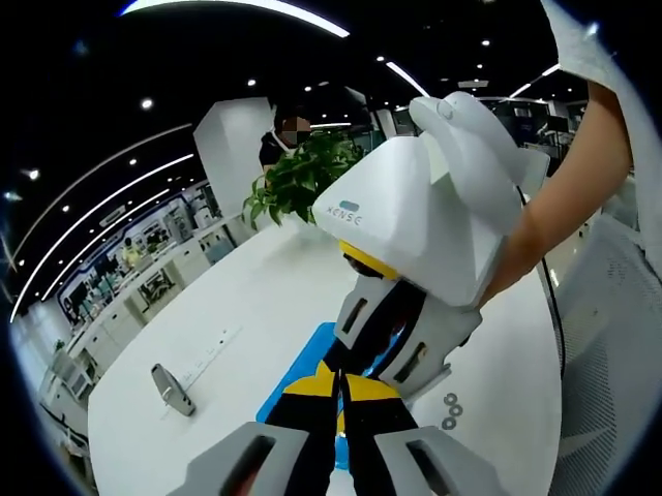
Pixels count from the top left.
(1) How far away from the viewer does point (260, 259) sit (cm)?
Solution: 75.2
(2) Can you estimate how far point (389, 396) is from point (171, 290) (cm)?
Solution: 450.5
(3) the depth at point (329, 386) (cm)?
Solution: 9.3
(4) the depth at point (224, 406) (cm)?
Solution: 25.9
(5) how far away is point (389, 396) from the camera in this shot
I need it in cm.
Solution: 8.1
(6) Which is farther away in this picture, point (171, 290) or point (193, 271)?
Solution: point (171, 290)
